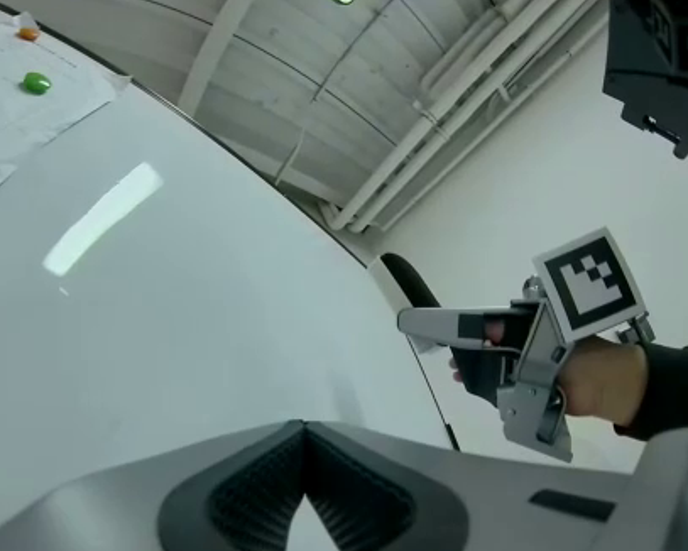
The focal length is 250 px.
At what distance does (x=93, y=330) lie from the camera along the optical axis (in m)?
0.098

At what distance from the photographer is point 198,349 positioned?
156 millimetres

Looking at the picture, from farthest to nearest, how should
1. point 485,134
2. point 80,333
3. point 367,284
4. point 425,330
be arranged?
point 485,134
point 367,284
point 425,330
point 80,333

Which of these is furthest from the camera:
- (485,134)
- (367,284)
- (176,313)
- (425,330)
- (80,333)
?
(485,134)

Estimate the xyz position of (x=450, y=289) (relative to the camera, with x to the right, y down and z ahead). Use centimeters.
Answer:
(69.8, 8.5, 164.4)

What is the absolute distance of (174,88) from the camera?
1.037 meters

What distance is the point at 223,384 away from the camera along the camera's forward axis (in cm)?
15.7

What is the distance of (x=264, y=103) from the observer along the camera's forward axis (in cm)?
133.6

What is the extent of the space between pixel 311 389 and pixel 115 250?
21.4 cm

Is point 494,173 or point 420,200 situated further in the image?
point 420,200

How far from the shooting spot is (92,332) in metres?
0.096

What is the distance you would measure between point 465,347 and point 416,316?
1.93 inches

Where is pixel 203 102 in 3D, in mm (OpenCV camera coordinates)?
(-744, -1004, 1175)

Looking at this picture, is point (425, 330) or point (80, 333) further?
point (425, 330)

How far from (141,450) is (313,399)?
0.554 feet

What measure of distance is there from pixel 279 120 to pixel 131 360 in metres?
1.706

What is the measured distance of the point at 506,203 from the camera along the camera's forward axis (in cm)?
151.7

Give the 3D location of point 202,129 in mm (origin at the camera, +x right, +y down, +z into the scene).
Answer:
(-238, -265, 379)

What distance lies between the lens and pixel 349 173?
1978mm

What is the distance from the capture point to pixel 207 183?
29.1 cm

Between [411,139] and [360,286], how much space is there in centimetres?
122.5

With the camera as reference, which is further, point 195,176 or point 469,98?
point 469,98

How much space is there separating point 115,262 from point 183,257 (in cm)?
6.2
